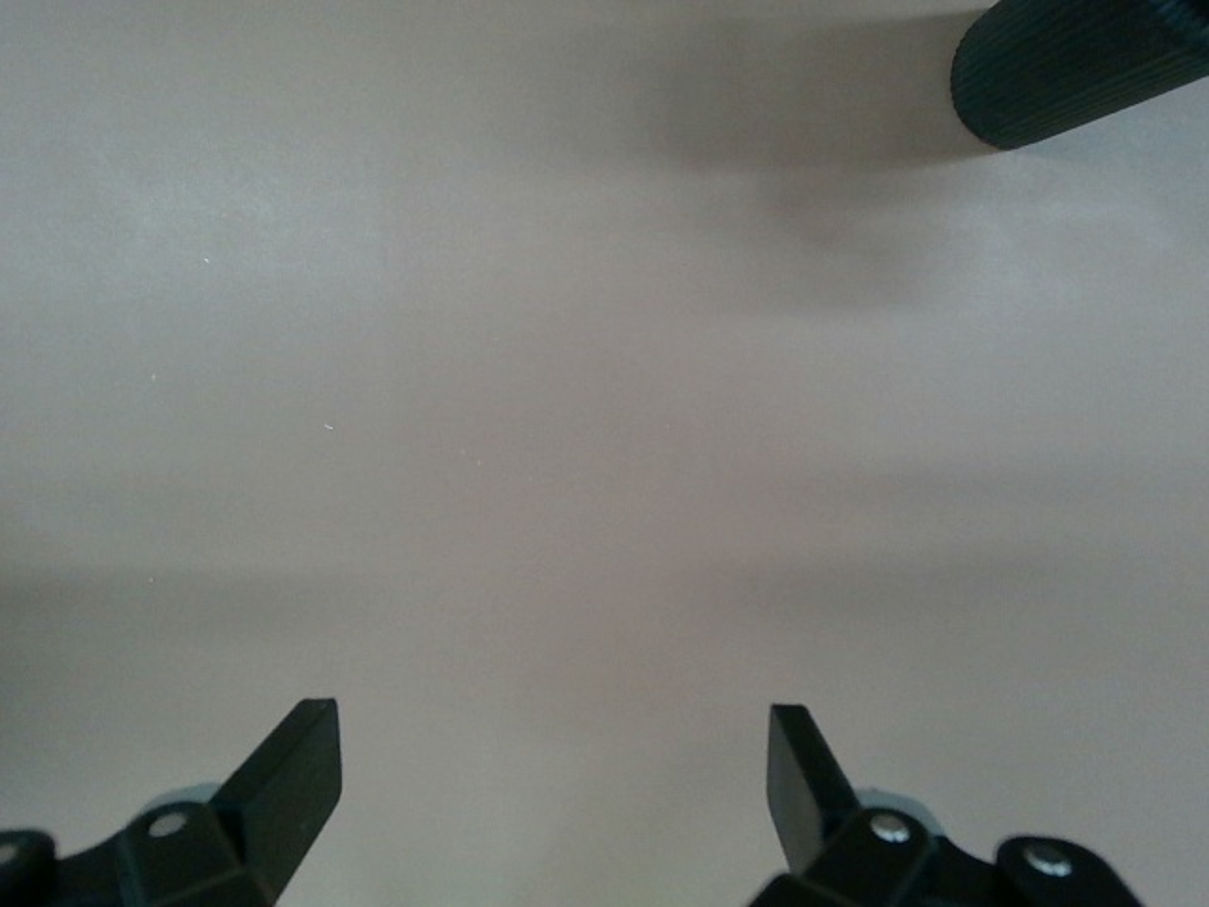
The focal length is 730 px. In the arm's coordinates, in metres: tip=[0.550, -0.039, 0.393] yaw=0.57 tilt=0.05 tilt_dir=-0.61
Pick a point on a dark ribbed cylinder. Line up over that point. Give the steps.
Dark ribbed cylinder: at (1077, 78)
Going straight down, the gripper lands at: (580, 452)
Error right in the image ≈ 0.279 m
Error up in the image ≈ 0.223 m
Image right, in the arm's axes = (cos(yaw), sin(yaw)) = (cos(0.57), sin(0.57)) = (0.842, 0.540)
Image up, in the arm's axes = (-sin(yaw), cos(yaw)) = (-0.540, 0.842)
Move = error right × image right + error up × image up = 0.279 × (0.842, 0.540) + 0.223 × (-0.540, 0.842) = (0.114, 0.338) m
Goal = tip + move = (0.550, -0.039) + (0.114, 0.338) = (0.664, 0.299) m
Distance to move = √(0.114² + 0.338²) = 0.357 m
Lined up already (within 0.02 m)? 0.357 ≥ 0.02, so no
